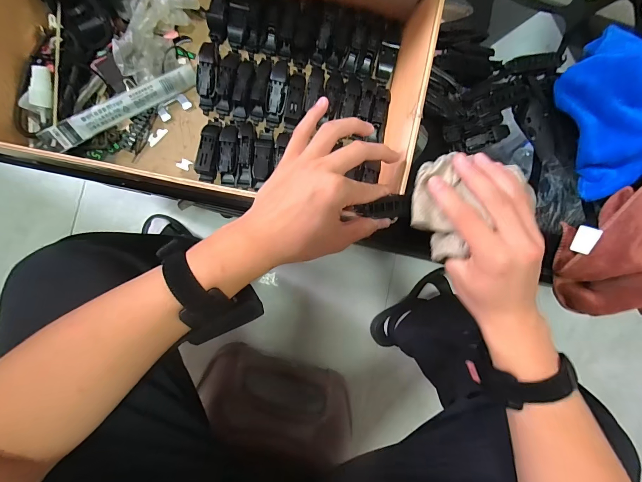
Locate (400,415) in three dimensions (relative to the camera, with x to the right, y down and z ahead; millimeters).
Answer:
(215, 473, 849)

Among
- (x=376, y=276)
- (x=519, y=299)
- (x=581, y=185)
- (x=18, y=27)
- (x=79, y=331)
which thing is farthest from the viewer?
(x=376, y=276)

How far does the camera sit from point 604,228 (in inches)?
14.96

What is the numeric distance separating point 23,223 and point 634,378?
5.743 ft

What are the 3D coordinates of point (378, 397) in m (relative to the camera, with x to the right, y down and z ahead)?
(0.155, 0.417, 0.839)

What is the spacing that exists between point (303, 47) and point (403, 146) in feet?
0.611

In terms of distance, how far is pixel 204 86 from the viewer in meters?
0.369

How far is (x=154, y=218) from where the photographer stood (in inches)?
30.54

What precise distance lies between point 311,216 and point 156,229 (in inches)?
25.09

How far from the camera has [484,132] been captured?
1.311 feet

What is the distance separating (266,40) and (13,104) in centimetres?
28.4

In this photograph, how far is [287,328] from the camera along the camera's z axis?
0.840 meters

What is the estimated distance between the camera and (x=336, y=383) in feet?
2.497

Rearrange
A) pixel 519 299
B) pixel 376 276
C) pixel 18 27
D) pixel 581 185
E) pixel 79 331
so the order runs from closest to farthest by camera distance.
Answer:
pixel 79 331 < pixel 519 299 < pixel 18 27 < pixel 581 185 < pixel 376 276

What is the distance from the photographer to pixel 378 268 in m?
0.829

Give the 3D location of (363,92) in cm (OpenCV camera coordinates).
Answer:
(5.2, -18.2, 38.3)

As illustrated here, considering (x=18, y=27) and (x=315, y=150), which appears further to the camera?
(x=18, y=27)

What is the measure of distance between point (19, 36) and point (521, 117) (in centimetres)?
58.9

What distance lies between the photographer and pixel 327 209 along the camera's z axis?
25.2 centimetres

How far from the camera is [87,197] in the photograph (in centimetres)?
81.5

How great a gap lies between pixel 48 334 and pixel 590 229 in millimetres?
557

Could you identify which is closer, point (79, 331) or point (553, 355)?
point (79, 331)

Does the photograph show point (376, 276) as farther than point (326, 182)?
Yes
